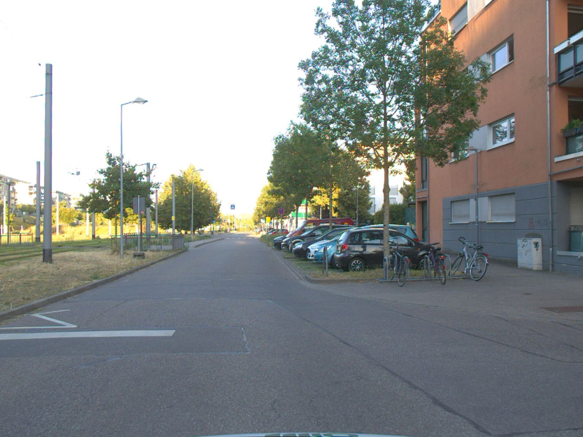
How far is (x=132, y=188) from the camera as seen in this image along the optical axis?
30433 millimetres

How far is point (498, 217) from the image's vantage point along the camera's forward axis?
2362 cm

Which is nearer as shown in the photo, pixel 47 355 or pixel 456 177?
pixel 47 355

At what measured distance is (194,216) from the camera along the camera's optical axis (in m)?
76.1

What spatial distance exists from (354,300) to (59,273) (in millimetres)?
10796

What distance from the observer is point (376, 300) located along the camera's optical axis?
44.1ft

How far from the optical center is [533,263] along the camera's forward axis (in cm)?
1976

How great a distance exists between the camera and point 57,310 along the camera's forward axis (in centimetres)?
1153

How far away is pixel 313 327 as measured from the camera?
9.44 metres

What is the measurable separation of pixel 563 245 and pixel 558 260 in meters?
0.48

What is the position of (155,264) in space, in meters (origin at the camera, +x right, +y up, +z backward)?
(-6.08, -1.97, -26.20)

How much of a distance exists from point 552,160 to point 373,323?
12.1 meters

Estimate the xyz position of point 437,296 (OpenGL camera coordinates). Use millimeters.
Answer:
(3425, -1741, -13916)

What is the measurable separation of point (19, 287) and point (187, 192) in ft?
203

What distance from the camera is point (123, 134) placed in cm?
2826

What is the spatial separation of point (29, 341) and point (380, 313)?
6.16 metres

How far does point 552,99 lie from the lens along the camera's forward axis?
19.0 meters

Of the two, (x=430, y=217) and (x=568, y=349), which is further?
(x=430, y=217)

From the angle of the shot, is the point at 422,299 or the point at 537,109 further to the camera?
the point at 537,109

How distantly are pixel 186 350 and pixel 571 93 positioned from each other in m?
16.3

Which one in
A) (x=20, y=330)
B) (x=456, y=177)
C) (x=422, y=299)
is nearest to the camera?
(x=20, y=330)

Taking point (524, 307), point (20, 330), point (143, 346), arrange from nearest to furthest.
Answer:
point (143, 346) < point (20, 330) < point (524, 307)

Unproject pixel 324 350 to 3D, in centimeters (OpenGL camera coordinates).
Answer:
(43, -163, -763)
